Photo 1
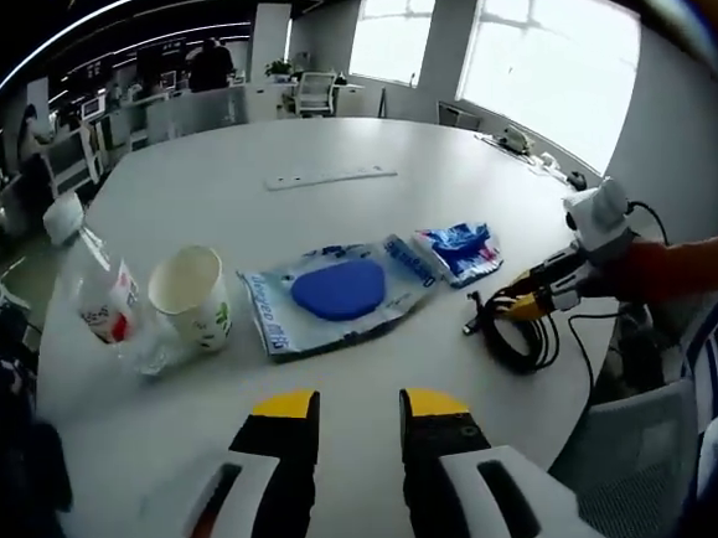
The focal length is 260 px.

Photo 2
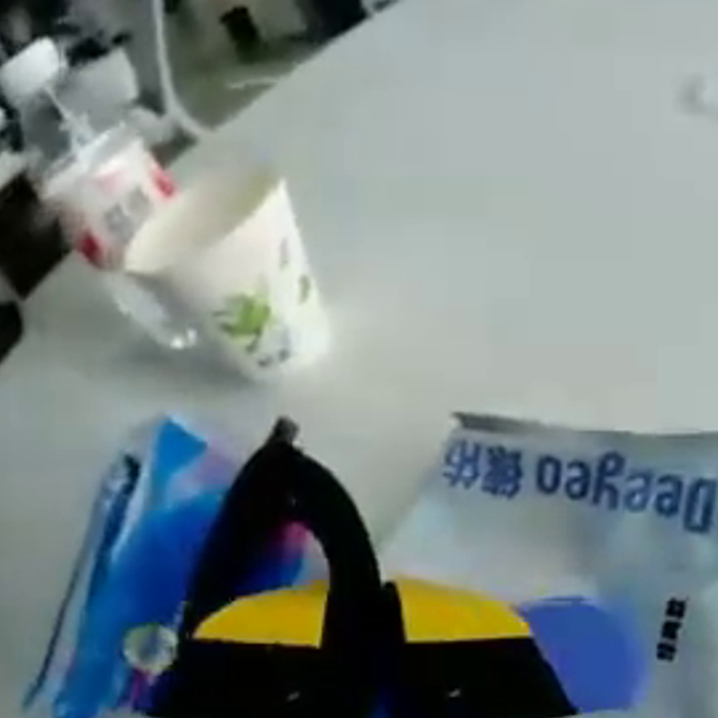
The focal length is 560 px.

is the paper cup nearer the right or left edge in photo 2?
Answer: left
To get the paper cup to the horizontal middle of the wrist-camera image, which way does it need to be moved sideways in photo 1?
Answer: right
